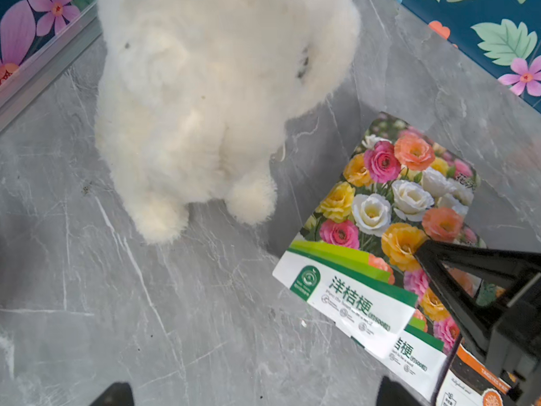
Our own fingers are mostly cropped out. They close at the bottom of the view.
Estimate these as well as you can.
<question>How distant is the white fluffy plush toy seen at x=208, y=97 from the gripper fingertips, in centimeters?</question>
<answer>9.6 cm</answer>
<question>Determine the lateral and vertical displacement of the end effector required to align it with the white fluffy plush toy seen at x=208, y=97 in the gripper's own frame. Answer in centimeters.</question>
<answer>left 1.9 cm / up 7.9 cm</answer>
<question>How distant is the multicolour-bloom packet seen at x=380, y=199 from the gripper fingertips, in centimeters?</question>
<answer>20.4 cm</answer>
